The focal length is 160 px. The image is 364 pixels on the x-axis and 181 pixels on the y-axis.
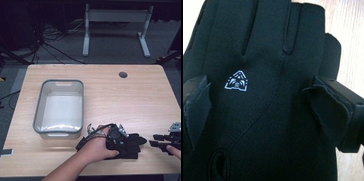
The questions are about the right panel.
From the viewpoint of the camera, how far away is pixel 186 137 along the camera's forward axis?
2.60 inches

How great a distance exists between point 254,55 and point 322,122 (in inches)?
2.21

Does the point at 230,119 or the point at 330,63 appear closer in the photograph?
the point at 230,119

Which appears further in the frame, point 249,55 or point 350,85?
point 350,85

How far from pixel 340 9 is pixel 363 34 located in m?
0.031

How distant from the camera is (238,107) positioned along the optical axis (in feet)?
0.305

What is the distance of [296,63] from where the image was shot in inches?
4.37

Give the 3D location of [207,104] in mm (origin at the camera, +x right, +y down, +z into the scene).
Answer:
(-37, 8, 87)

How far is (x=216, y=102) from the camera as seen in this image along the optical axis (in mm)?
92

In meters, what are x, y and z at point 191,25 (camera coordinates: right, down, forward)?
(-0.061, -0.049, 0.115)

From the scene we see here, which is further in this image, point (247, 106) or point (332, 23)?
point (332, 23)

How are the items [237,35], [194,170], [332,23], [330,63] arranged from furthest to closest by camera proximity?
[332,23], [330,63], [237,35], [194,170]

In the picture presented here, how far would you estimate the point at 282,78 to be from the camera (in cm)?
10.6

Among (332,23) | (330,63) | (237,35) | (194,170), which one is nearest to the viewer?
(194,170)

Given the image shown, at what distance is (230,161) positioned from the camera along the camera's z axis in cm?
8.3

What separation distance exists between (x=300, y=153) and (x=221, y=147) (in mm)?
45

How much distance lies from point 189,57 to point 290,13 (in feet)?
0.271

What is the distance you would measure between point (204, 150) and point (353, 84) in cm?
12.3

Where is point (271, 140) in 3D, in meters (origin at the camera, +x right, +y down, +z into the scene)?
(-0.001, 0.028, 0.093)

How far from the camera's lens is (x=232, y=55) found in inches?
3.90

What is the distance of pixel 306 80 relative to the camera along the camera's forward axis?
0.111 metres

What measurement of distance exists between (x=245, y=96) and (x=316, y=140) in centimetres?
4.9

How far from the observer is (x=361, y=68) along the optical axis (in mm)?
150
